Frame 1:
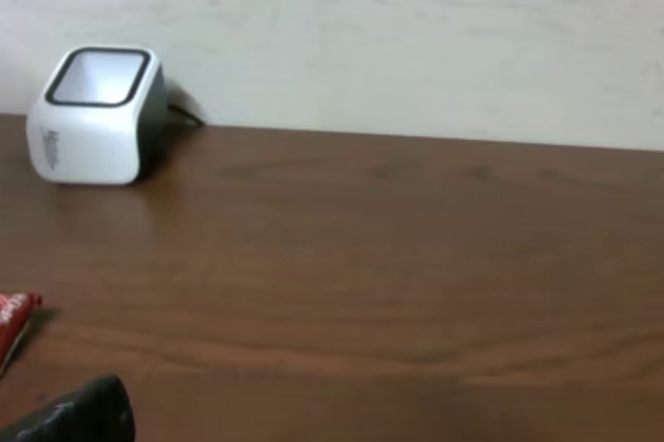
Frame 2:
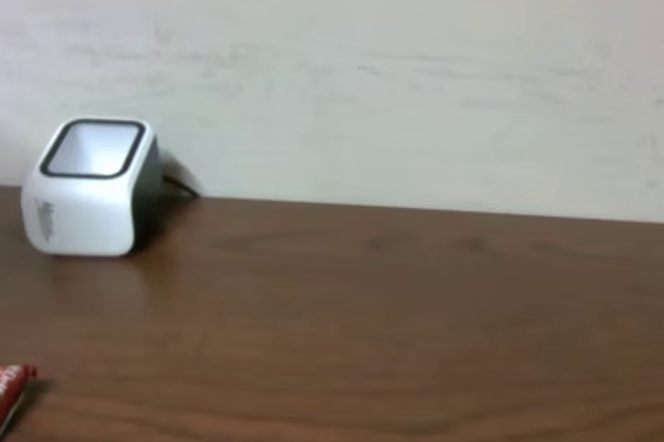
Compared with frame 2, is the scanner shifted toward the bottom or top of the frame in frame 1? top
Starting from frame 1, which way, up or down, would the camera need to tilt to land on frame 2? up
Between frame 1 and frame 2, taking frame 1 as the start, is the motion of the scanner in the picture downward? yes
